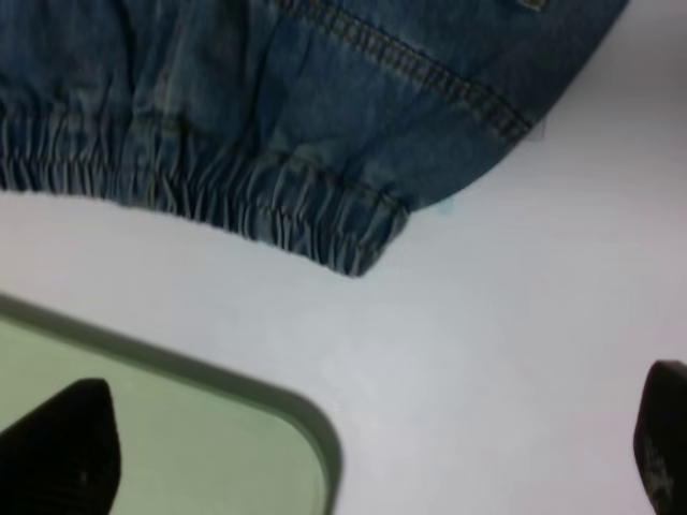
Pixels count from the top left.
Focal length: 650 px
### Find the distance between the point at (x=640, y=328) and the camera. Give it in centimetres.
Roughly 27.7 cm from the viewpoint.

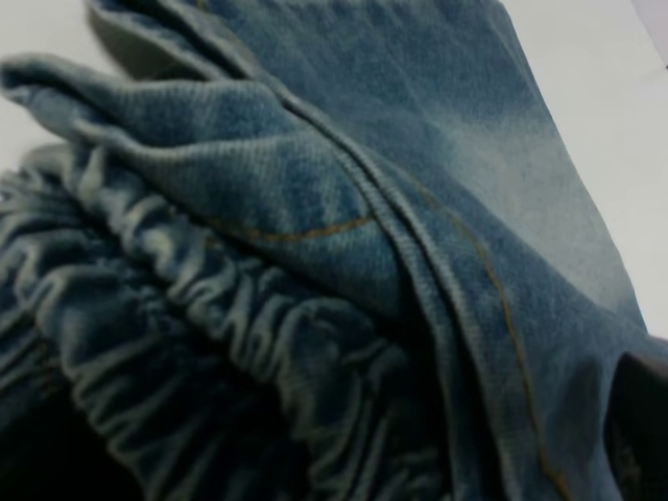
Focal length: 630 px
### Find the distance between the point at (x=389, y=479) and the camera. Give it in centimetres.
Roughly 8.3 cm from the viewpoint.

